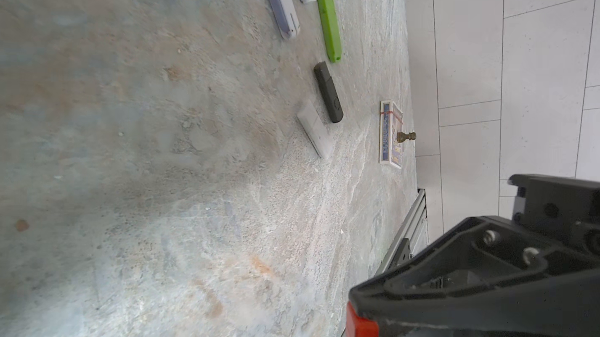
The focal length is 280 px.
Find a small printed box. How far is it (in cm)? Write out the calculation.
Location: (390, 155)
Edge pixels: (390, 164), (392, 101)
Size in the image = sqrt((392 - 390)^2 + (164 - 101)^2) = 63 px
Real size: about 8.3 cm
Distance from the camera = focal length * real size / size in the image = 280 * 8.3 / 63 = 36.9 cm
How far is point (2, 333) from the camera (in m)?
0.089
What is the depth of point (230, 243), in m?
0.171
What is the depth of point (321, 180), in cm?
26.6
